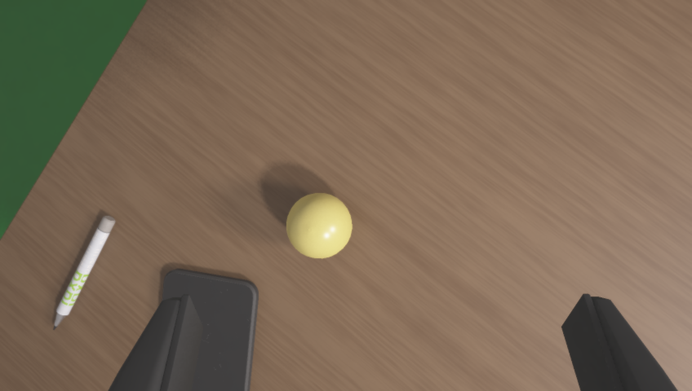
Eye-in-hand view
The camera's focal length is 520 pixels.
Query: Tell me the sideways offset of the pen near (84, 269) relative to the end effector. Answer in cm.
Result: The horizontal offset in the image from the tool tip to the pen near (84, 269) is 20.7cm left.
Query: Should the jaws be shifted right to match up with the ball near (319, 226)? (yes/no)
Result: no
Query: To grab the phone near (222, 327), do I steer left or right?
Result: Compared with the jaws, the phone near (222, 327) is off to the left.
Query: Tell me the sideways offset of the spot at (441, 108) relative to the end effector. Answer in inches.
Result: The lateral shift required before the jaws line up with the spot at (441, 108) is 2.1in right.
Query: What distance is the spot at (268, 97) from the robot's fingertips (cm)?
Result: The straight-line distance between the gripper tips and the spot at (268, 97) is 26.2cm.
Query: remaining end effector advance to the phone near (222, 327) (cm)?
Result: Moving straight along its axis, the tool tip reaches the level of the phone near (222, 327) after 11.3cm.
